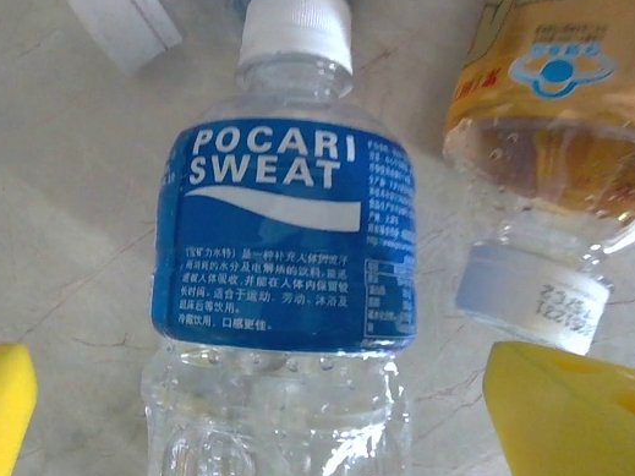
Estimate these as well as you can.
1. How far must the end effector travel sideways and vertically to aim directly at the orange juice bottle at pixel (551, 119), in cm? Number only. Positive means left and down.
[-6.3, -4.1]
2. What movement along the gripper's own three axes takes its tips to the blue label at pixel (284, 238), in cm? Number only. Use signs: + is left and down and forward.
[-0.5, -2.3, 1.1]
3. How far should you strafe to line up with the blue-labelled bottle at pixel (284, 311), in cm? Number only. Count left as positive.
-0.5
